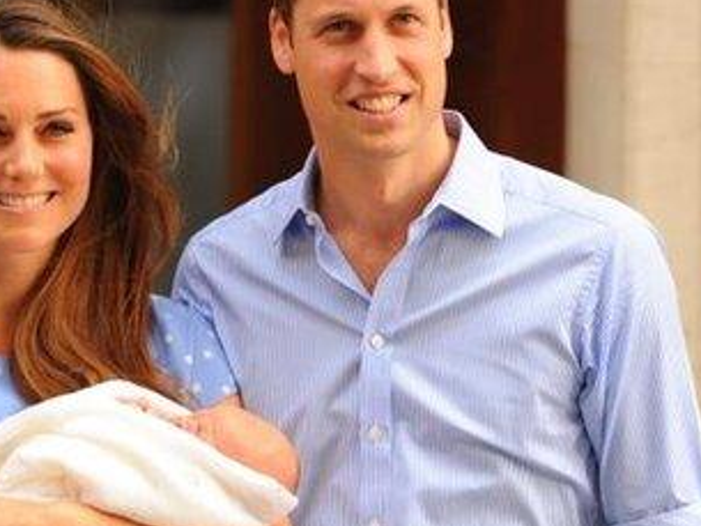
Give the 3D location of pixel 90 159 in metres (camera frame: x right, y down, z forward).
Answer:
(-0.31, -0.12, 6.33)

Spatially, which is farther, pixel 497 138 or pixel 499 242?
pixel 497 138

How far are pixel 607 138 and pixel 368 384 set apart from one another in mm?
3504

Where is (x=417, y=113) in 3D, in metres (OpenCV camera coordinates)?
(0.08, -0.17, 6.19)

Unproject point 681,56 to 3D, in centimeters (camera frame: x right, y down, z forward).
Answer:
(59, -37, 957)

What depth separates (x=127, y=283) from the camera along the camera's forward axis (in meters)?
6.48

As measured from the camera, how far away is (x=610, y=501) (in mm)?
6276

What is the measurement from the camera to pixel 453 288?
6.29 metres

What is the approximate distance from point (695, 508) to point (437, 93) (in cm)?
57

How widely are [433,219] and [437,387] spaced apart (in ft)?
0.66

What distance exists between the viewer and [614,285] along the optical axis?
20.3ft

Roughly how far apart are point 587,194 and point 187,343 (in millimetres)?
518

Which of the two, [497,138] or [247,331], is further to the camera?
[497,138]

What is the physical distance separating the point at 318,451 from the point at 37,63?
22.2 inches

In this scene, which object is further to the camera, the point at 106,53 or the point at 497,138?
the point at 497,138

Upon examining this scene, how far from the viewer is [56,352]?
6.24m

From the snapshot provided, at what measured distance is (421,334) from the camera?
627cm

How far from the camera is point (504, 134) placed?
33.1 ft

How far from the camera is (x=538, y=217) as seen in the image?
6.33m

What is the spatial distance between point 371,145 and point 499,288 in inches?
9.4

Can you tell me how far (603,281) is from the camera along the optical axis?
621 centimetres
